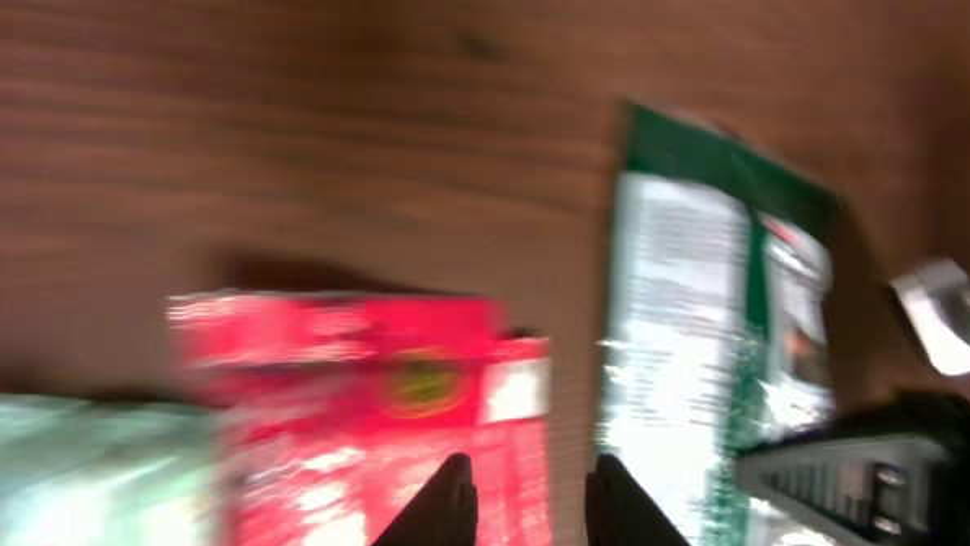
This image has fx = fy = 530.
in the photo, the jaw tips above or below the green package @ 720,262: below
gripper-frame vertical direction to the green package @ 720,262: down
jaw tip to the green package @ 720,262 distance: 21.7 cm
